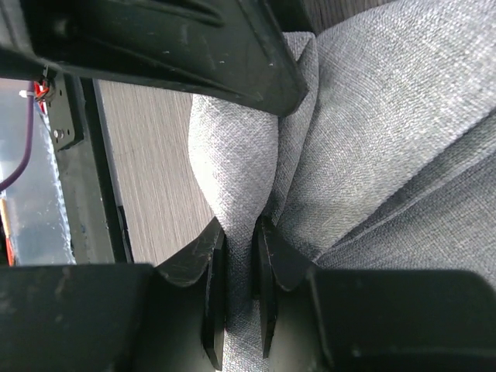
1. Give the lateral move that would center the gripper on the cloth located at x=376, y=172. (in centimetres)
4.9cm to the right
